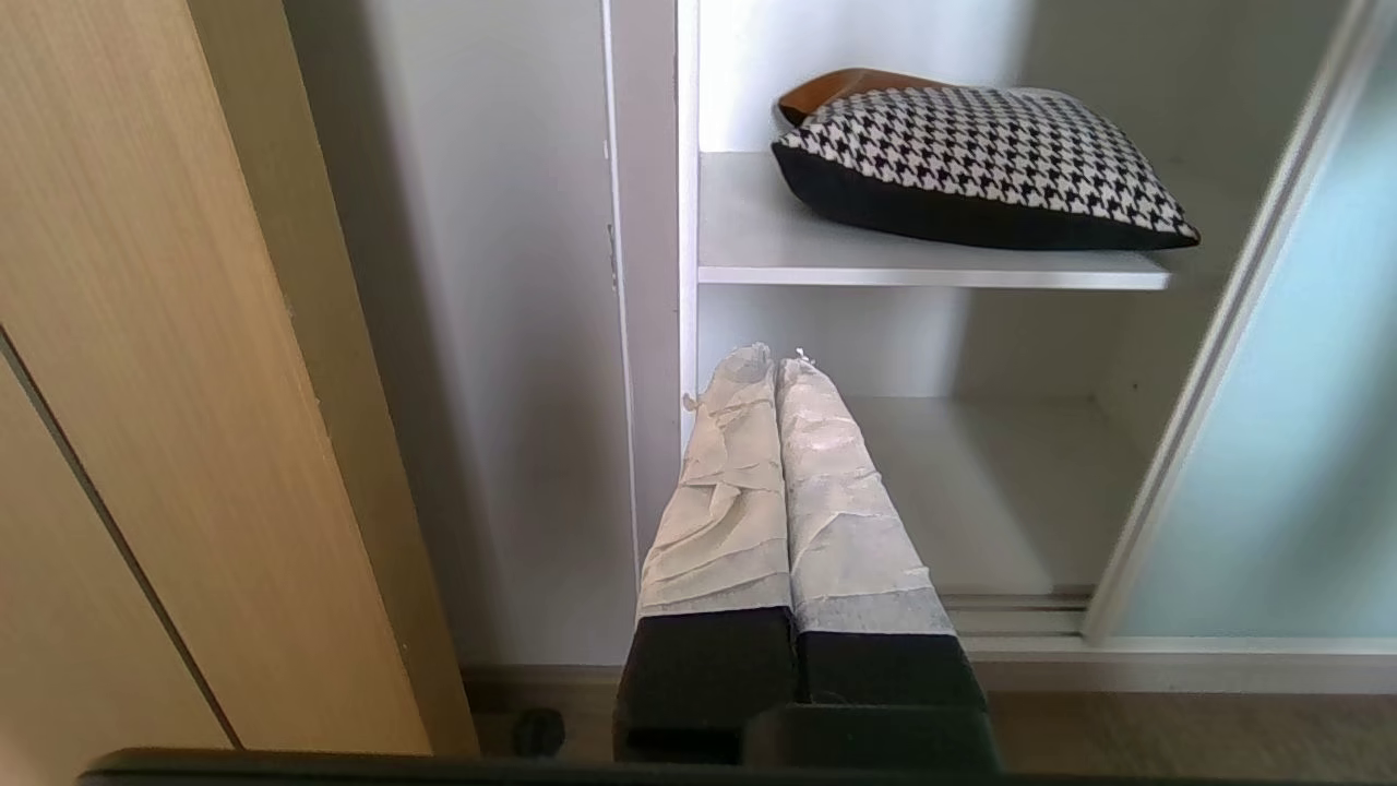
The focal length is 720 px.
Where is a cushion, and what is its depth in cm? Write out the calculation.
Location: (982, 164)
Edges: (771, 150), (1159, 179)
Size in the image = √((1159 − 771)² + (179 − 150)²) = 389 px
Real size ≈ 38.3 cm
Distance = focal length × real size ÷ size in the image = 720 × 38.3 ÷ 389 = 70.9 cm
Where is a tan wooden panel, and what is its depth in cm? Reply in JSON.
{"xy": [164, 383], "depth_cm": 30.4}
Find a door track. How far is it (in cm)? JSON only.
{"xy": [1016, 610], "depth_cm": 92.2}
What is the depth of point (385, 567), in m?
0.360
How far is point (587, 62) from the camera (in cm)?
49.7
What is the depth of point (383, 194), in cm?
54.3
